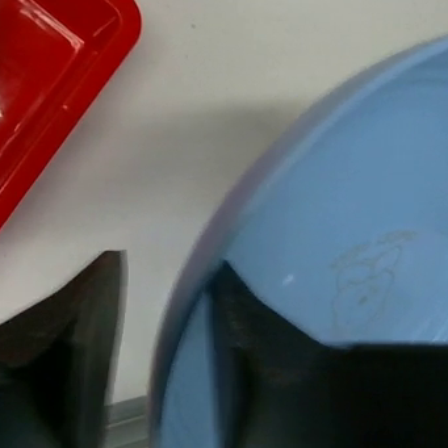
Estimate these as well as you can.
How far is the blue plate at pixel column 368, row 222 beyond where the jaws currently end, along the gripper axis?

~3.7 cm.

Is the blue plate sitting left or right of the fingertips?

Right.

